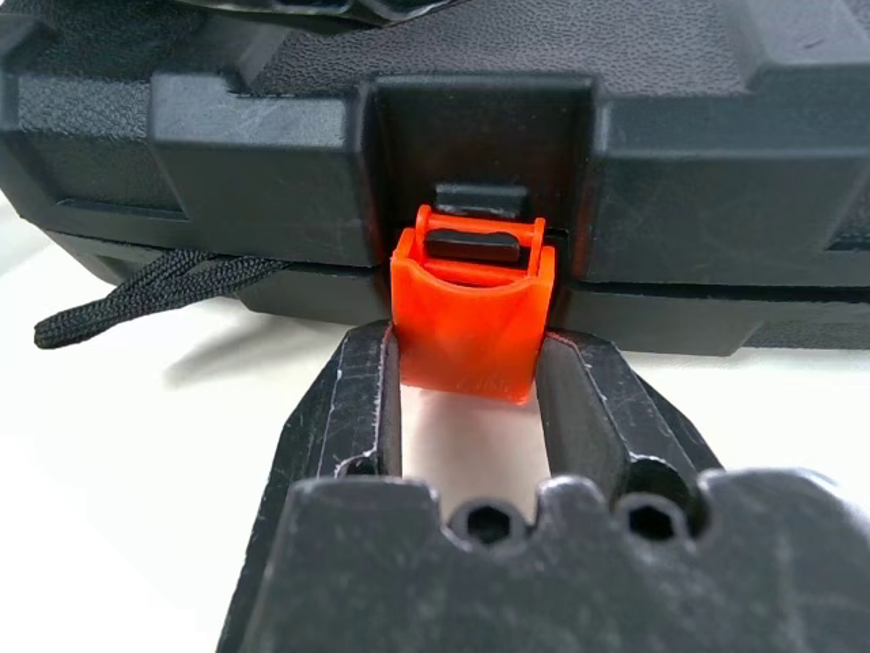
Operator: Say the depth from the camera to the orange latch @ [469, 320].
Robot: Approximately 3.7 inches.
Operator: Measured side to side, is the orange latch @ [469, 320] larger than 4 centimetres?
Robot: No.
